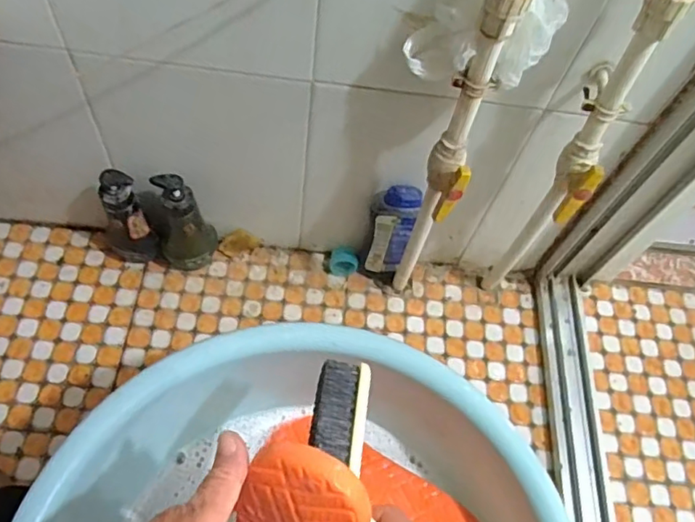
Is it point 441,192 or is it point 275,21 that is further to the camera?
point 441,192

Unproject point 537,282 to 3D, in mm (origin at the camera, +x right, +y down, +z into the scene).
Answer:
(290, 33, 878)

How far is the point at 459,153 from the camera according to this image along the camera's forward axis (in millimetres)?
574

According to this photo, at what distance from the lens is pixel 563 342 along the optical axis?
83.4 centimetres

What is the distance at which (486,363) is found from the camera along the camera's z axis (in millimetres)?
833

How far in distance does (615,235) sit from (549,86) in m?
0.289

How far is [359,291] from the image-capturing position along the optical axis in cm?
87.3

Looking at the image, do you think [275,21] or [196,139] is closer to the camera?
[275,21]

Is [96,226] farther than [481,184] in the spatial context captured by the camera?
Yes

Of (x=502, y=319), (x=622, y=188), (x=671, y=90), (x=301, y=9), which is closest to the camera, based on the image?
(x=301, y=9)

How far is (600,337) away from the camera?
2.859ft

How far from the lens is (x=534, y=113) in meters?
0.613

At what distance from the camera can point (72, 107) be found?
65.0cm

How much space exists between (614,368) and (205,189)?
2.118ft

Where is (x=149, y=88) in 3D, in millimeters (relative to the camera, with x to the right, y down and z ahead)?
(-214, -187, 620)

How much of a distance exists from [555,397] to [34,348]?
0.726 meters

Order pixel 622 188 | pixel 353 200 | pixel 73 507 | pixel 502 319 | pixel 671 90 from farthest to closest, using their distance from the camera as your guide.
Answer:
pixel 502 319 > pixel 353 200 > pixel 622 188 > pixel 671 90 > pixel 73 507

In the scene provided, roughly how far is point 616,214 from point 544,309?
0.192 meters

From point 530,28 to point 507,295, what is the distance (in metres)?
0.497

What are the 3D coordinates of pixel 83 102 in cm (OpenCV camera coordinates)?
(-29.4, -17.6, 63.5)

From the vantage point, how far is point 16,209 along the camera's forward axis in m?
0.867

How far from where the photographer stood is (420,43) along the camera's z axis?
519mm

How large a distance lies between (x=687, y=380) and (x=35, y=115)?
95.5cm
